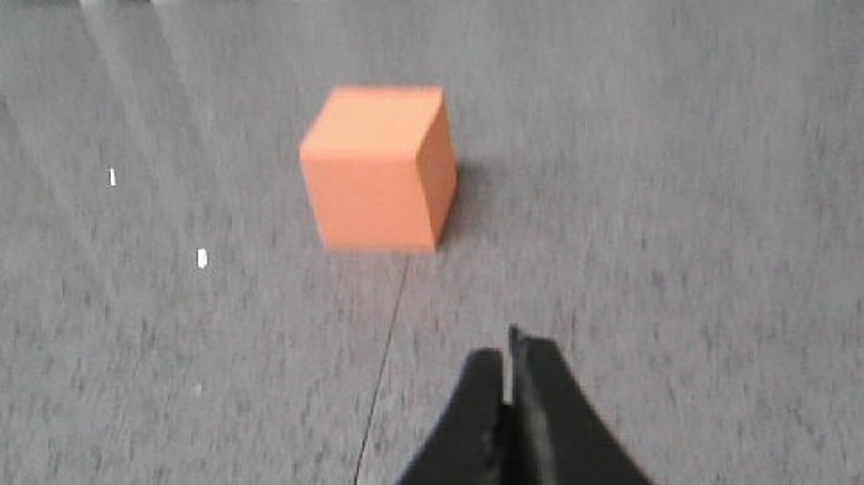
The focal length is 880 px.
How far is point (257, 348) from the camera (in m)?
0.405
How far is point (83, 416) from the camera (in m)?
0.381
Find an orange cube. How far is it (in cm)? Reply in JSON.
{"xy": [379, 159], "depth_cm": 42.1}
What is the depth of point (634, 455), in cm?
34.3
